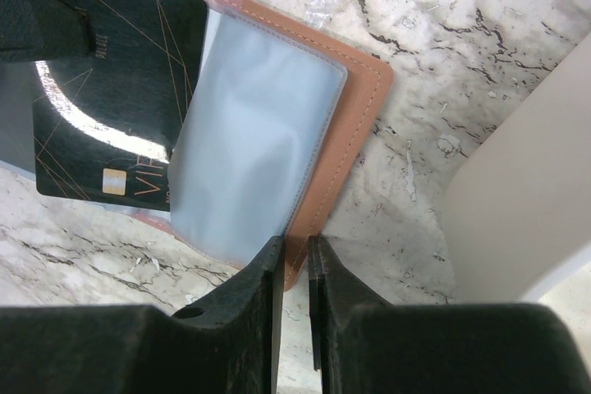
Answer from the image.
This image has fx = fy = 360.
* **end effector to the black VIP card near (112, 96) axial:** 1.3 in
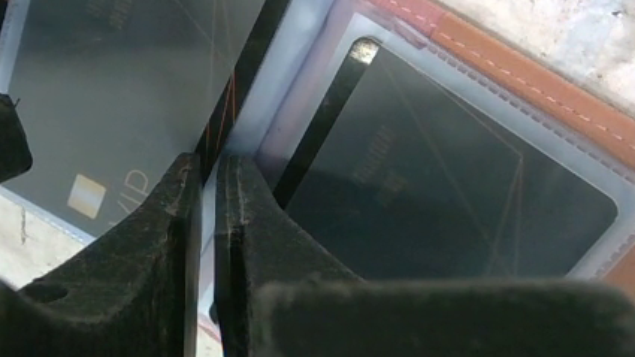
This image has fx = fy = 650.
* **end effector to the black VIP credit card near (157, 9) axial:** 0.9 in
